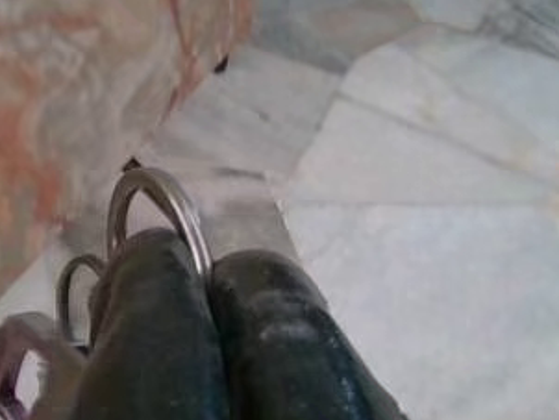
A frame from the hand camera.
Q1. Where along the depth axis is point x=496, y=278, counting from the camera, in mm? Roughly is fine.
A1. 944 millimeters

Q2. Checking: how far is point x=387, y=278 from point x=189, y=89, in mm? Roughly is fine.
A2. 343 millimeters

Q3. What's farther from the viewpoint: point x=78, y=6 or point x=480, y=113?
A3. point x=480, y=113

Q4. How far away does point x=308, y=219 sit from the point where this was shot, in mm? Roughly is fine.
A4. 983 millimeters

